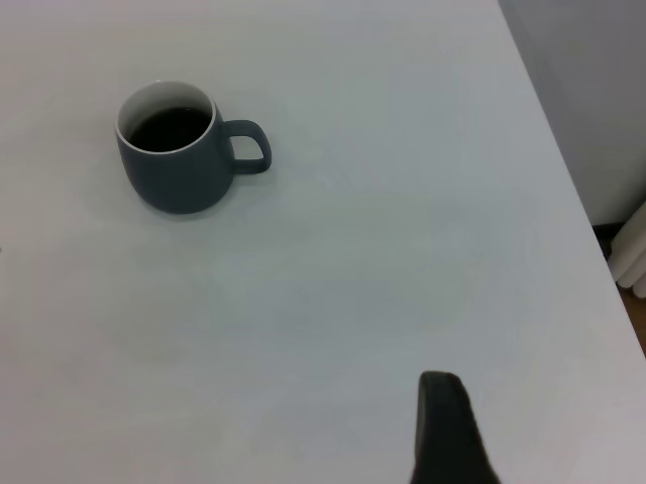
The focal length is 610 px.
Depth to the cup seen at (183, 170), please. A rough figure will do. Approximately 51 cm
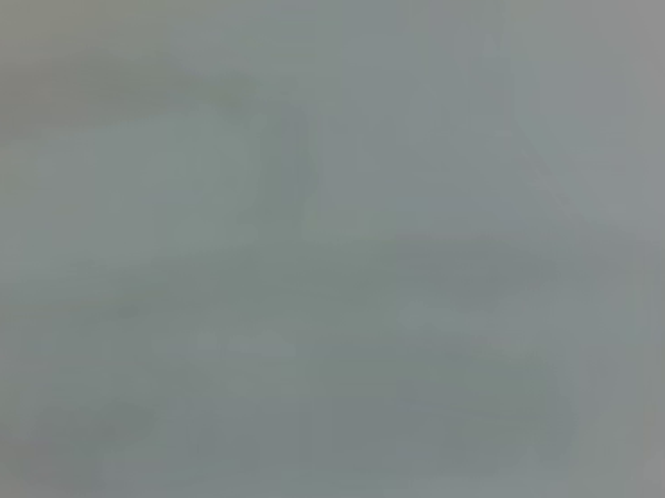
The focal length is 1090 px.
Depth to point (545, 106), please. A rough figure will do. Approximately 63 cm
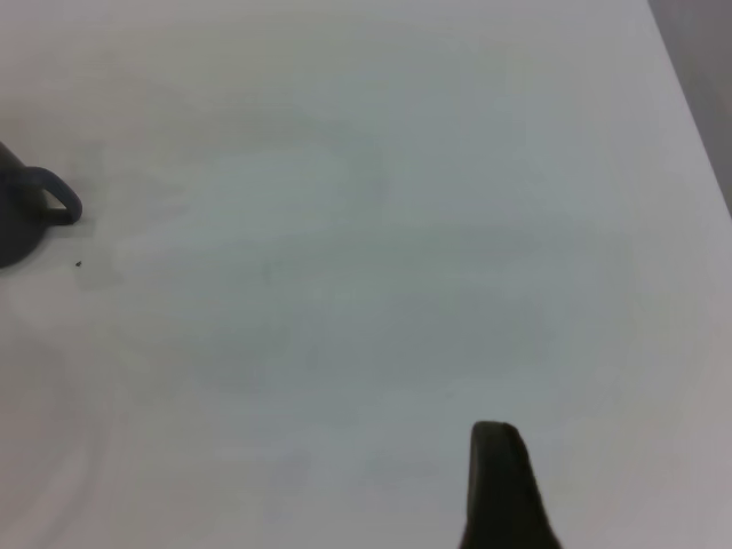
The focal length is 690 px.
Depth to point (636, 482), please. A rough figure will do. Approximately 46 cm
